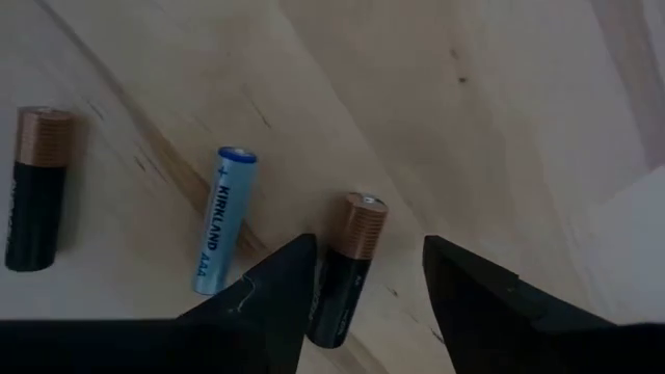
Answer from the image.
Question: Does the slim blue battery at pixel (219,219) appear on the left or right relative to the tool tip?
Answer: Left

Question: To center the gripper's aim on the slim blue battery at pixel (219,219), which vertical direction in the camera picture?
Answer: Up

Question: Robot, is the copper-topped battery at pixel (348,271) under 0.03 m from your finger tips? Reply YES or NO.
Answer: YES

